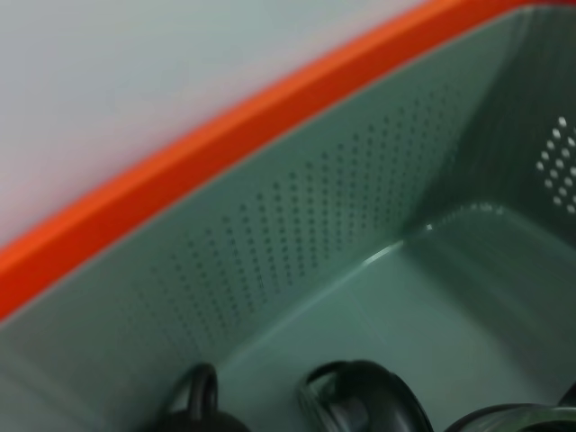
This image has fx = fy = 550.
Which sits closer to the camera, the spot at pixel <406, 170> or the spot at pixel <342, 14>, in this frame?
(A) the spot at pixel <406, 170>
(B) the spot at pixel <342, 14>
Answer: B
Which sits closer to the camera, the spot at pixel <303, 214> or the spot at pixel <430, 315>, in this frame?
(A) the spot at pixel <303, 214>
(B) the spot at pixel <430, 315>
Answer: A
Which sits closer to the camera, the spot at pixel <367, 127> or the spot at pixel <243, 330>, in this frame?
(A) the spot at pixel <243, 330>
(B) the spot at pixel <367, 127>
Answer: B
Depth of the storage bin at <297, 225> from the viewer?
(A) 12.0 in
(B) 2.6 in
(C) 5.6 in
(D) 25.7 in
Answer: A
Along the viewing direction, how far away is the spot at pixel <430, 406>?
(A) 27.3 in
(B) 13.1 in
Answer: B
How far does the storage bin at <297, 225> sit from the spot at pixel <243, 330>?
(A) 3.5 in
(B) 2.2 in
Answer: A
